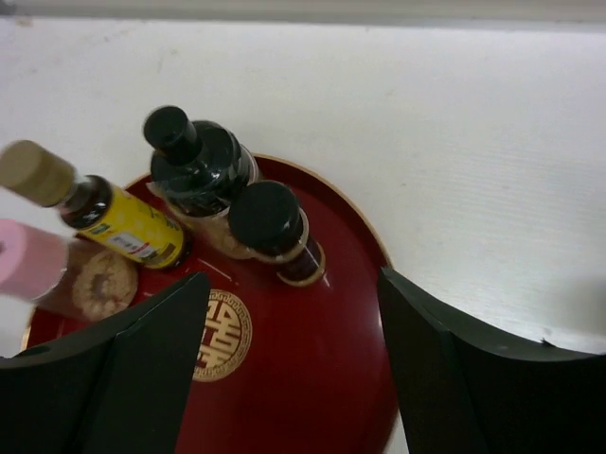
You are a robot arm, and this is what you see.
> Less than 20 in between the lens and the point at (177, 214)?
yes
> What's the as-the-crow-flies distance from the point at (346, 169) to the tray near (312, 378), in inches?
6.8 in
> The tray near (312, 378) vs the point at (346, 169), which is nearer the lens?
the tray near (312, 378)
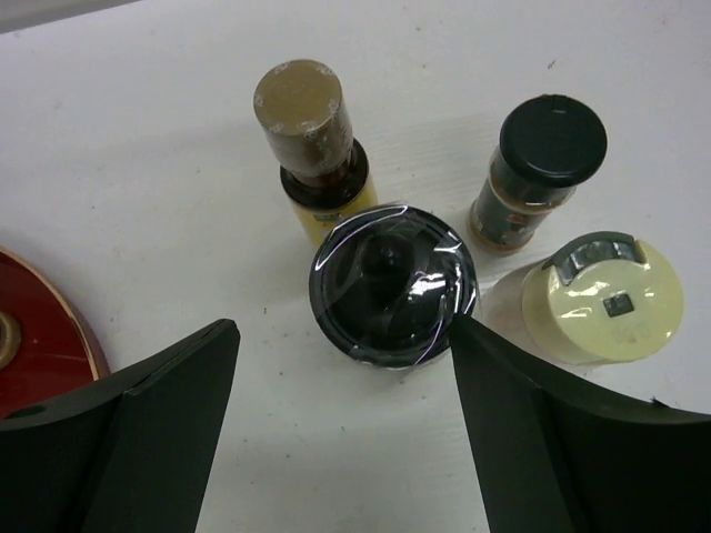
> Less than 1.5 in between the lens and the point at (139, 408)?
no
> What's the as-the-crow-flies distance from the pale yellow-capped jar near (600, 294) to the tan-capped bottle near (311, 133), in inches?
4.5 in
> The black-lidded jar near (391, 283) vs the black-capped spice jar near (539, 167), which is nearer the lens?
the black-lidded jar
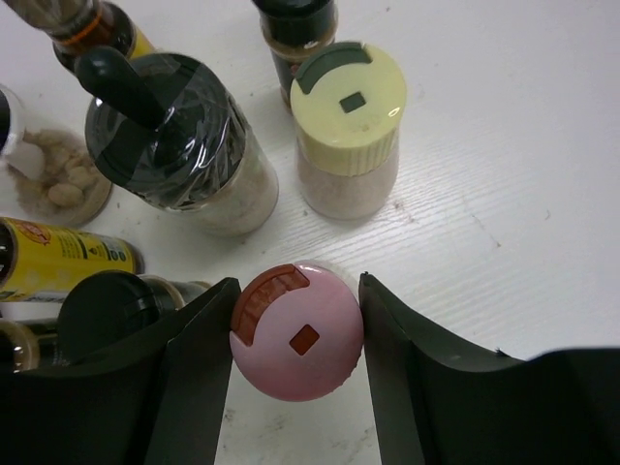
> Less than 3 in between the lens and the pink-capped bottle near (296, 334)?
no
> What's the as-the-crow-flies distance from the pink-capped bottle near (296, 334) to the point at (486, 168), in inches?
7.5 in
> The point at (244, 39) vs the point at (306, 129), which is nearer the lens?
the point at (306, 129)
